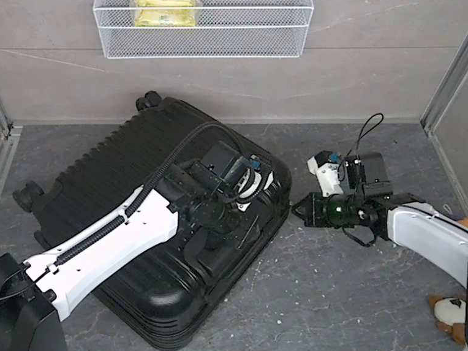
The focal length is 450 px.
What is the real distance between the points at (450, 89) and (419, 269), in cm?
49.7
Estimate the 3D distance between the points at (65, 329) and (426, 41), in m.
1.038
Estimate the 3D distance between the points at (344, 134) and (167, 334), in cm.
74.6
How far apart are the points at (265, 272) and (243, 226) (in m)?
0.291
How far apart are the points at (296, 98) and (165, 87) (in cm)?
35.6
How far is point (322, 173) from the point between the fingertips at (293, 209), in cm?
11.1
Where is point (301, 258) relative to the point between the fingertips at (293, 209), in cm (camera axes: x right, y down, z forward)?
2.5, 10.9, 3.3
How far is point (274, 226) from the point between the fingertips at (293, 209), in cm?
11.8
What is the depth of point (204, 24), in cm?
90.1
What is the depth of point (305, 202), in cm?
90.0
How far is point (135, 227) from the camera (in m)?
0.520
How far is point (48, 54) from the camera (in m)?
1.101
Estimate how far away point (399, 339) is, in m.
0.866
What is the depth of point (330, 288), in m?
0.928
